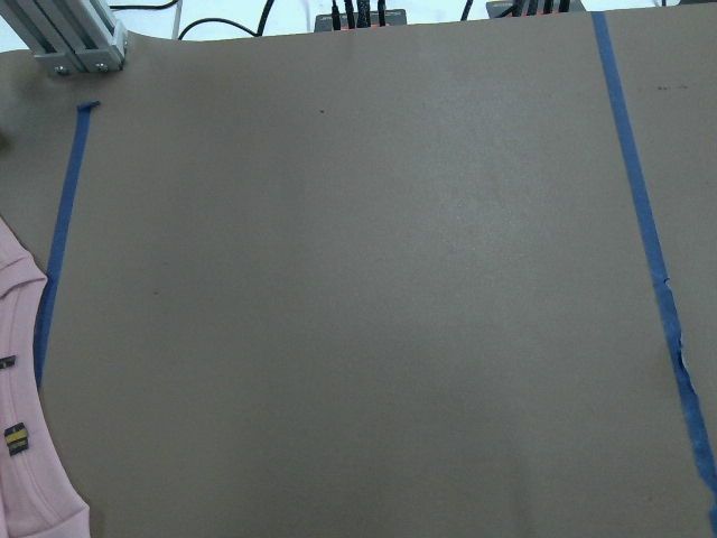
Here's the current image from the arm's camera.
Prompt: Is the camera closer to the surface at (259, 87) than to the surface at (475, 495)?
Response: Nope.

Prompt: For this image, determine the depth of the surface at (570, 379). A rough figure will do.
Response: About 31cm.

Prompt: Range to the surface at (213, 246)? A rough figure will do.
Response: About 35cm.

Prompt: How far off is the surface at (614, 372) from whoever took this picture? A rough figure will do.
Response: About 31cm.

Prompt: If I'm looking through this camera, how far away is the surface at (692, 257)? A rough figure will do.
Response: About 33cm.

